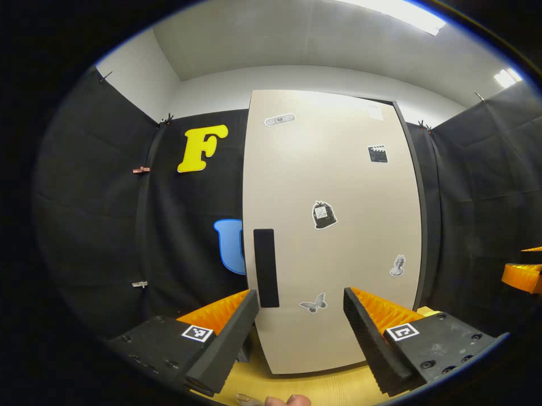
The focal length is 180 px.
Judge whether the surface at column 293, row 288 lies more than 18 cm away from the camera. Yes.
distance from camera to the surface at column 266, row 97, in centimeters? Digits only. 38.8
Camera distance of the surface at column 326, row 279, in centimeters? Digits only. 30.1
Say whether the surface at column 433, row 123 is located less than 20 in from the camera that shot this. No.
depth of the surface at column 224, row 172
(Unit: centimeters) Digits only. 89.6
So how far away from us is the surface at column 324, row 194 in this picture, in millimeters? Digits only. 328
